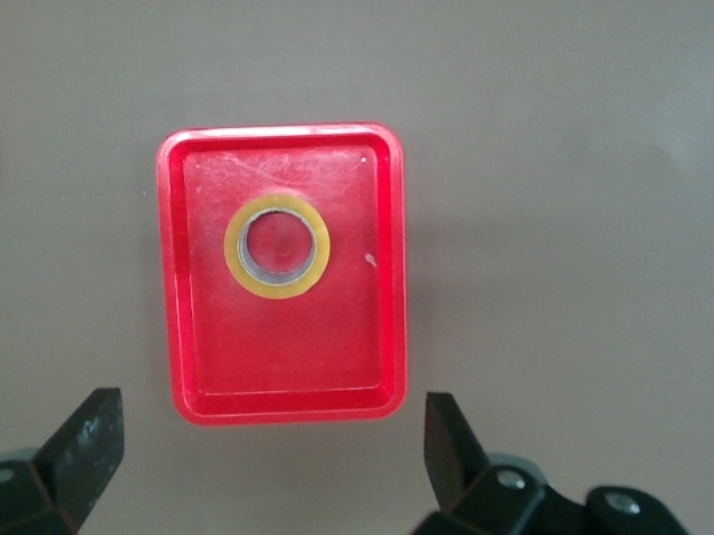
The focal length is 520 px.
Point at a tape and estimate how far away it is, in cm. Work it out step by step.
Position in the image: (263, 282)
Edge pixels: (224, 246), (328, 246)
Apparent span = 328 − 224 = 104 px
Physical span ≈ 10.9 cm
Distance from the camera = focal length × physical span ÷ apparent span = 520 × 10.9 ÷ 104 = 54.5 cm
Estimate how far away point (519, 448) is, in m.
0.62
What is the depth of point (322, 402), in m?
0.59
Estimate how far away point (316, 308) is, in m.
0.60
